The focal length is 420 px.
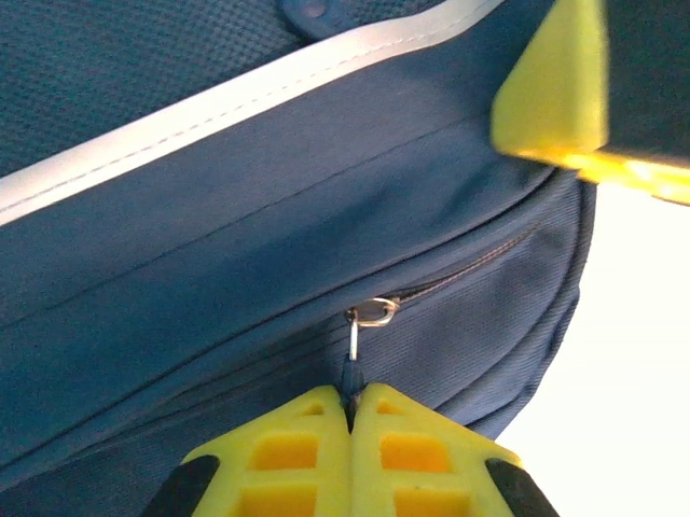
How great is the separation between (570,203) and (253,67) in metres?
0.095

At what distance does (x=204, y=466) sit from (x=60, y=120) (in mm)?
76

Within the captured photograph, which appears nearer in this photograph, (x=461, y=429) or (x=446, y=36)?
(x=461, y=429)

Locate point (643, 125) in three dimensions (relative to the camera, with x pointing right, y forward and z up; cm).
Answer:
(4.9, 6.8, 2.2)

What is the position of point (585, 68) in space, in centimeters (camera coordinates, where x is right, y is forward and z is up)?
(4.3, 7.4, 3.4)

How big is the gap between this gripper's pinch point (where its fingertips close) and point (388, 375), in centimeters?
2.3

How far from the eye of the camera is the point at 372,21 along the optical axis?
101mm

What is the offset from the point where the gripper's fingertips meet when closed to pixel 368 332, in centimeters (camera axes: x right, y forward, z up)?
(0.5, 1.8, 1.5)

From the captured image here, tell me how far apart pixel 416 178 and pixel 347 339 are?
0.044 meters

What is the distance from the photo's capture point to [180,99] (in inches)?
3.63

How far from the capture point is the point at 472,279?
0.392ft

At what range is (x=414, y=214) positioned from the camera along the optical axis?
0.103m

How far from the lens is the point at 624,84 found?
69mm

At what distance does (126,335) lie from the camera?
9.1 cm

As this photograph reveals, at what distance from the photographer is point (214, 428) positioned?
10.3 centimetres

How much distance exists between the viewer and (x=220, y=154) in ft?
0.309

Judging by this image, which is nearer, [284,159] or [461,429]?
[461,429]

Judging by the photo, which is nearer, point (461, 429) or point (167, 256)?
point (461, 429)

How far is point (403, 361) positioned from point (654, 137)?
0.248 ft

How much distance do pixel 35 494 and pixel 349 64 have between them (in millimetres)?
124

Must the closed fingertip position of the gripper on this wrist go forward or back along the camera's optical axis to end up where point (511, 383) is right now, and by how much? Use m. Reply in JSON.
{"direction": "forward", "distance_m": 0.037}

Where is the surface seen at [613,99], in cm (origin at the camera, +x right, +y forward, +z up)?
(4.6, 7.1, 2.7)

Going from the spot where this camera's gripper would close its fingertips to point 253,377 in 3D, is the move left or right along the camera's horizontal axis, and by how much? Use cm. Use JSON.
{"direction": "left", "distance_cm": 2.4}

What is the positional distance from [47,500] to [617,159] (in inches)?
5.50

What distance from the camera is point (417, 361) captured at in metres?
0.115
